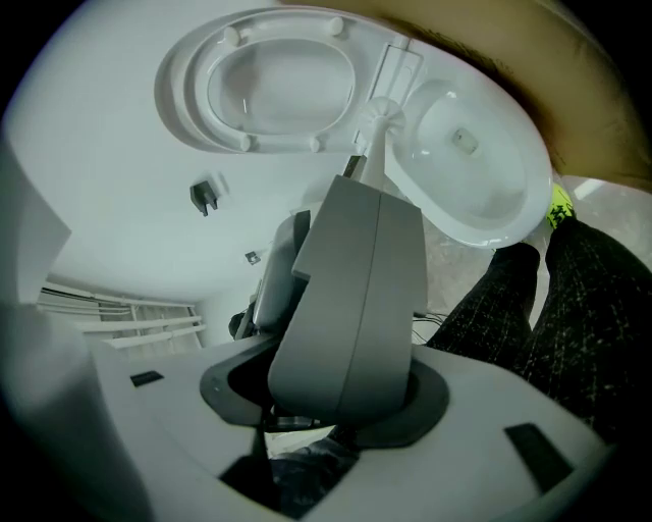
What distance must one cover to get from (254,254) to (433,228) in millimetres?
1861

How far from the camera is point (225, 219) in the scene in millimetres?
1046

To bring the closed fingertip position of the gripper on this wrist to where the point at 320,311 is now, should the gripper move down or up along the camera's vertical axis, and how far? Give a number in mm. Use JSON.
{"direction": "up", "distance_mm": 29}

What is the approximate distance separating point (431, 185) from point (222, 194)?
107.7 cm

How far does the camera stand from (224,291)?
258.3cm

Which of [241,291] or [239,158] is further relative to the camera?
[241,291]

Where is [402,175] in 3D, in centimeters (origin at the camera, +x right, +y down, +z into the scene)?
(23.2, -25.6, 40.7)

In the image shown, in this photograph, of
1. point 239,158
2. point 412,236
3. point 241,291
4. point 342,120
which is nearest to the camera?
point 412,236

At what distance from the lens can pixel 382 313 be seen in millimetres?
72

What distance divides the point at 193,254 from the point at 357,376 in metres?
1.710

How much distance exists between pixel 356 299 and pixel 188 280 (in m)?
2.342

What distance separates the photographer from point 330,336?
6.5 centimetres

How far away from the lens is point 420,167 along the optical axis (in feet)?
1.363

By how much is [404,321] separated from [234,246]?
171.3 centimetres

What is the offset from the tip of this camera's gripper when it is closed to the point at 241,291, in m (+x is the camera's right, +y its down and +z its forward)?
(-1.558, 0.519, 2.522)

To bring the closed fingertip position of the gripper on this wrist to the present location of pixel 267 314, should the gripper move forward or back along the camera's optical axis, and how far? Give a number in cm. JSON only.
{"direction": "back", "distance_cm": 1.9}

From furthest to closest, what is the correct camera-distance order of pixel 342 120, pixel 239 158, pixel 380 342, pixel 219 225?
pixel 219 225, pixel 239 158, pixel 342 120, pixel 380 342

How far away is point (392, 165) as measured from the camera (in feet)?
1.379

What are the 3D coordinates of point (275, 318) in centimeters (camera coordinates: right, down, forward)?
(-3.0, 3.5, 8.7)

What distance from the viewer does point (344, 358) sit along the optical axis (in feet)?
0.200

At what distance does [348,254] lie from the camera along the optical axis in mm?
84

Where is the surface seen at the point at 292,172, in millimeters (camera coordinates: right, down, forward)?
(-228, -595, 957)

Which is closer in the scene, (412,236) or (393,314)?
(393,314)

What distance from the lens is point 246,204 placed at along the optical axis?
40.04 inches

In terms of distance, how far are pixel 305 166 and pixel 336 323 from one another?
3.665 feet

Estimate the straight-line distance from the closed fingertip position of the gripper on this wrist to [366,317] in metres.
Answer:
0.051
